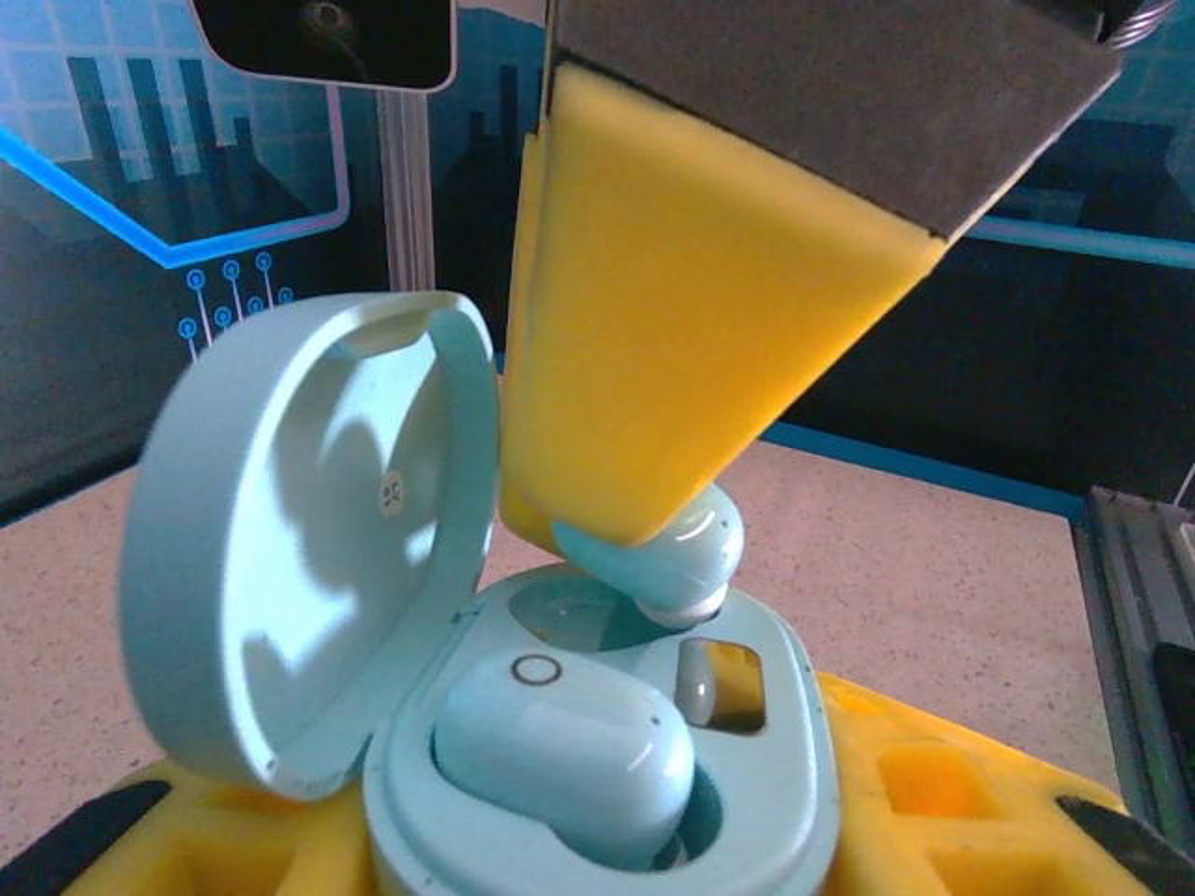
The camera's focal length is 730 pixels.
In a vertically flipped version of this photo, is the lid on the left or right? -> left
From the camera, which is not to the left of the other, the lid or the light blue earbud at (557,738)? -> the light blue earbud
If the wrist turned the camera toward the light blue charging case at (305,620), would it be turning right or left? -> left
